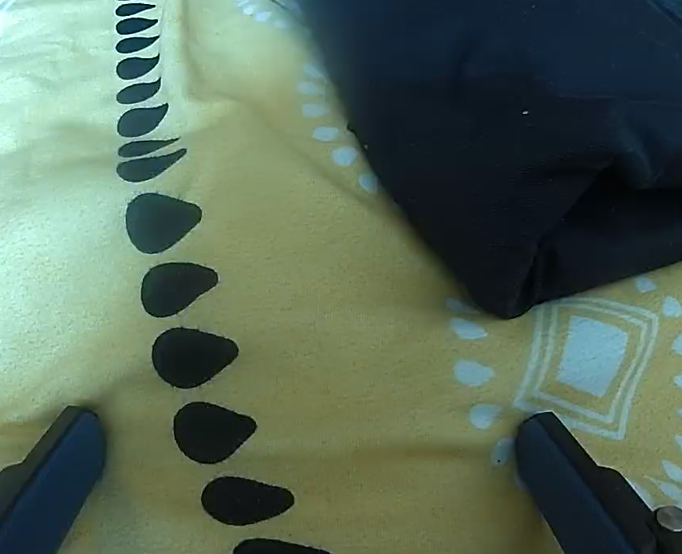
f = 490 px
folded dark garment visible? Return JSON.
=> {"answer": true}
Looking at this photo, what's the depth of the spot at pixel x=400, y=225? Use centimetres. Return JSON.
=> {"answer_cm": 13.0}
